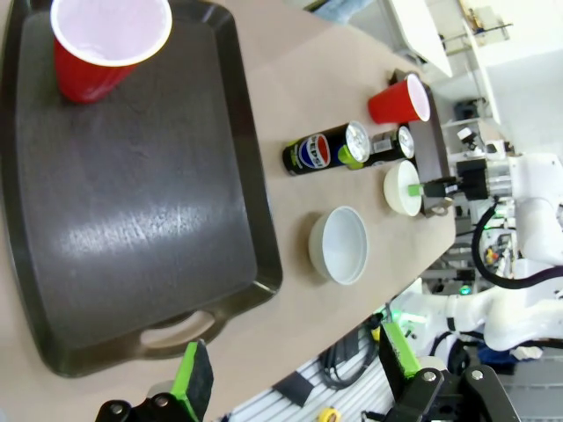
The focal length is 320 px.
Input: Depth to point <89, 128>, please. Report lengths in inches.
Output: The depth of point <89, 128> is 10.7 inches.
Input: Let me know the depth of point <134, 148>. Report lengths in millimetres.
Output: In this image, the depth of point <134, 148> is roughly 310 millimetres.
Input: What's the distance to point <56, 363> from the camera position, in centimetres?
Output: The range from the camera to point <56, 363> is 22.4 centimetres.
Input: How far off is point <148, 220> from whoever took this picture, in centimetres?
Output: Point <148, 220> appears at a camera distance of 31.7 centimetres.
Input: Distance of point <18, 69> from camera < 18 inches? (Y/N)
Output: Y
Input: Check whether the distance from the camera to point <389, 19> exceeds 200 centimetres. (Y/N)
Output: N
